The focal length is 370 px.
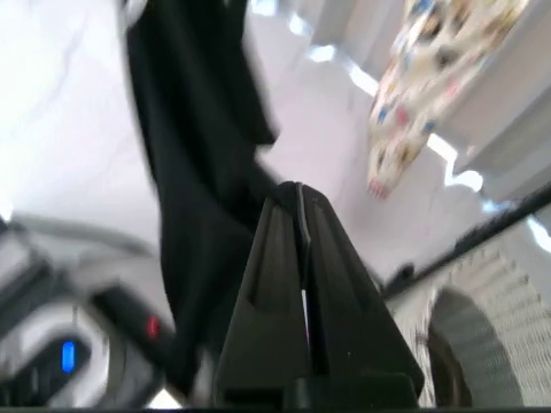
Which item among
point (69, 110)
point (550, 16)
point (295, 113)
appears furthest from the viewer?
point (295, 113)

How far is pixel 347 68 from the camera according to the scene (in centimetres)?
162.6

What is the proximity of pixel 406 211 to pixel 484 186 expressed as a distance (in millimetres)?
350

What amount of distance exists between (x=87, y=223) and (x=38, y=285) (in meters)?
0.636

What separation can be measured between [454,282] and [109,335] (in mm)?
721

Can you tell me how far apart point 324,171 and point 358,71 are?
1.839 ft

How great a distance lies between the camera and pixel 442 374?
3.099 ft

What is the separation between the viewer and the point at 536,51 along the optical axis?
109.7 centimetres

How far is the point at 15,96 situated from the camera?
4.029 ft

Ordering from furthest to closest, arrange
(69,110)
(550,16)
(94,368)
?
(69,110) → (550,16) → (94,368)

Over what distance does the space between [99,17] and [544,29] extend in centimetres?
155.7

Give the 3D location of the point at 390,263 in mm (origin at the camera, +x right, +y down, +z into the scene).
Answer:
(376, 186, 1226)

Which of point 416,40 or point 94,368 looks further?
point 416,40

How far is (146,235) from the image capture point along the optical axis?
110.0 cm

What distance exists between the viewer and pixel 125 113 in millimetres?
1292

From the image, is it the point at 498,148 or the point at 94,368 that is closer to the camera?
the point at 94,368

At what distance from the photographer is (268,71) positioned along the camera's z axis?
1.528 m

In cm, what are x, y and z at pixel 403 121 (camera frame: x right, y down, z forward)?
(18.4, -12.3, 54.0)

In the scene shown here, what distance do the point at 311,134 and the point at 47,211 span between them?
93.1 centimetres

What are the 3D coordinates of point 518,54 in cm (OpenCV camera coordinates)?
(73.3, -46.0, 113.7)

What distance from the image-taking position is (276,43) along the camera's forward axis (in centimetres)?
162.0

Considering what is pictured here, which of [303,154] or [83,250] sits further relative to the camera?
[303,154]

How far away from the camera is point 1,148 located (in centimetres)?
113.0
